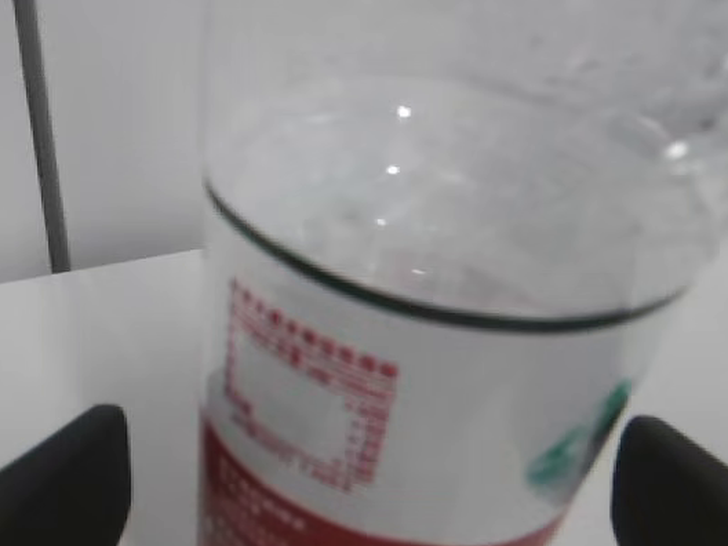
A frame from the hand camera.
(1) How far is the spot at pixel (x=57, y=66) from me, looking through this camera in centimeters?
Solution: 26.3
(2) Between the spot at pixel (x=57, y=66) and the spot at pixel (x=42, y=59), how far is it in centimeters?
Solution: 0.6
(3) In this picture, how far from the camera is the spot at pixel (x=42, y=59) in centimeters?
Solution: 25.9
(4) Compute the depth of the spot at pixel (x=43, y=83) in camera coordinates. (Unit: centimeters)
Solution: 26.0
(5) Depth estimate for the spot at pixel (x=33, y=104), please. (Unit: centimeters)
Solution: 25.7
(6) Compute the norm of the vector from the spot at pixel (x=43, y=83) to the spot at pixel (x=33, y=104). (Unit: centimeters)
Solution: 0.9
